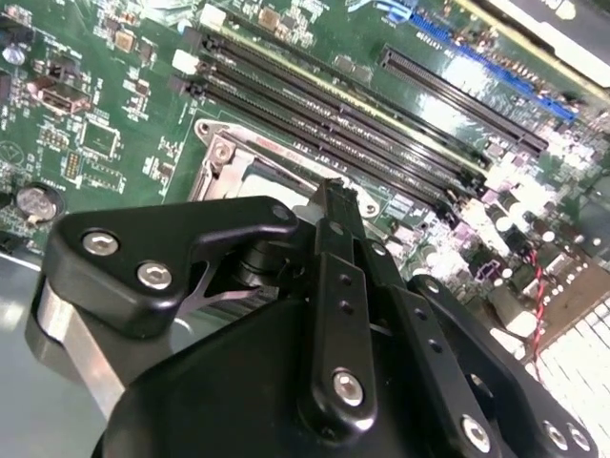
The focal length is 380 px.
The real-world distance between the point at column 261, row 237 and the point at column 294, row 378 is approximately 1.8 inches.
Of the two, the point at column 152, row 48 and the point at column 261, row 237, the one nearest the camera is the point at column 261, row 237.
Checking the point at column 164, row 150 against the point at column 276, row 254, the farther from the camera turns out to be the point at column 164, row 150.
